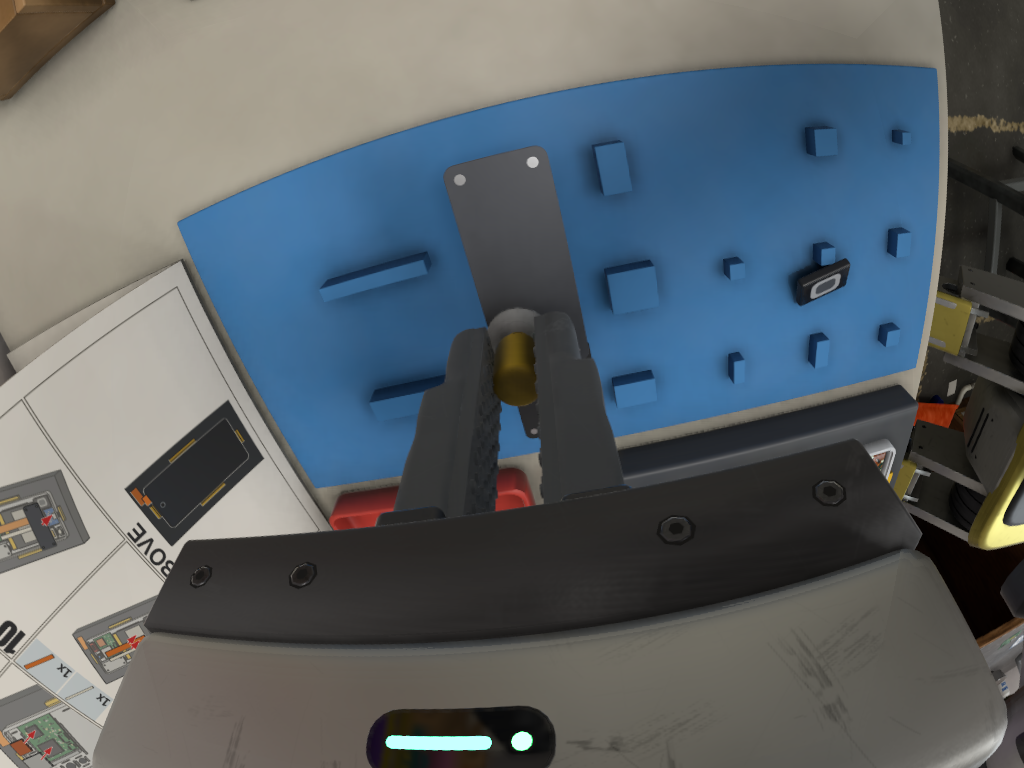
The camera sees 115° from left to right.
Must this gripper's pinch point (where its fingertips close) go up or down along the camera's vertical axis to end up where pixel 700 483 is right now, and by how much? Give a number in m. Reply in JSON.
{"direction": "down", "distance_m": 0.023}

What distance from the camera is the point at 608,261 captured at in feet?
0.656

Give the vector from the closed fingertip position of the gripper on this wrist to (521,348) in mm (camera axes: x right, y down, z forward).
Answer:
(1, 0, -11)

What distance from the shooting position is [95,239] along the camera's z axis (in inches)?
7.47

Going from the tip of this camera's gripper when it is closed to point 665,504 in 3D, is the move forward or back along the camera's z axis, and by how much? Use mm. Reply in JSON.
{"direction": "back", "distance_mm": 91}

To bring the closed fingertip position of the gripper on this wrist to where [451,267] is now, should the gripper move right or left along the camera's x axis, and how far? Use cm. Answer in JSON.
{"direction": "left", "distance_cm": 2.6}

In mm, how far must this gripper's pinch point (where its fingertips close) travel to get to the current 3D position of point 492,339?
12

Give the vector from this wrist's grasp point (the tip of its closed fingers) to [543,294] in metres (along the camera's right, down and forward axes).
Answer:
(0.008, -0.017, 0.002)

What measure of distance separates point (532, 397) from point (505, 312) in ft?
0.105

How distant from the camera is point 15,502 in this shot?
133mm

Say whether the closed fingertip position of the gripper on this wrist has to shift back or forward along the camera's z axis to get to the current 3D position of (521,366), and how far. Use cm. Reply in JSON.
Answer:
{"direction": "back", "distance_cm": 1.8}

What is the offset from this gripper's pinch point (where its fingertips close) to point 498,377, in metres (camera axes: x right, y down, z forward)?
(-0.005, 0.009, -0.017)

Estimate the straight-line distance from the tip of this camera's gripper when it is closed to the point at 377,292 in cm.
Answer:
8.5

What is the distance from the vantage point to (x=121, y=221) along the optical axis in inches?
7.33

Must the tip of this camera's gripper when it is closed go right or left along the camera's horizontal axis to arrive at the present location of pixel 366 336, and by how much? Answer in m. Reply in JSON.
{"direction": "left", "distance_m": 0.066}

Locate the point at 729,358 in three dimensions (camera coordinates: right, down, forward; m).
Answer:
(0.101, -0.012, 0.222)

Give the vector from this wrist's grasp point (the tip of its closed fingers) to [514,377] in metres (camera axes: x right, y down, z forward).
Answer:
(-0.001, 0.009, -0.017)

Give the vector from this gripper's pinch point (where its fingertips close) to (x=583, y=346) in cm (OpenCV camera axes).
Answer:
(2.2, -0.2, 1.2)
